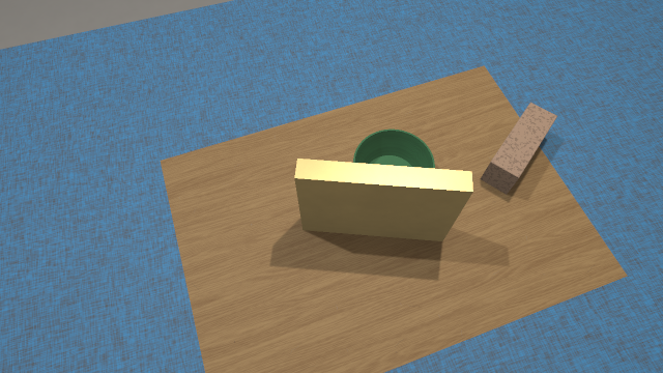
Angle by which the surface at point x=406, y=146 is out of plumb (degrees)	20
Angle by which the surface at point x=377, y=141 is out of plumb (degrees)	19
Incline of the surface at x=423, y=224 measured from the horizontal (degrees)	90
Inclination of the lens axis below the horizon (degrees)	62
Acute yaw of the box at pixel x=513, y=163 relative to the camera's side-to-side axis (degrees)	53
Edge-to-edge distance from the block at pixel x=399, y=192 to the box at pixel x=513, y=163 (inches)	4.1
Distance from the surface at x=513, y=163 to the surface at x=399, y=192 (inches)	9.1
